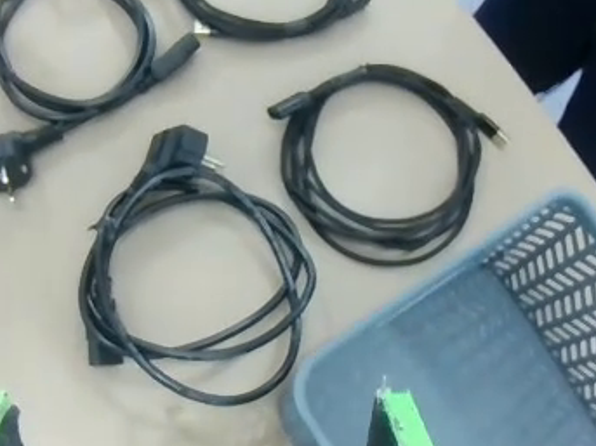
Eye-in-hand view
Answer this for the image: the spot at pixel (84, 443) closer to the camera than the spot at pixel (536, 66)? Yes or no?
yes
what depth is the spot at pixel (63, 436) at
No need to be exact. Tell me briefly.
Estimated at 15 inches.
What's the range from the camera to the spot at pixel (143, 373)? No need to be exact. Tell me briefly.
16 inches or so.
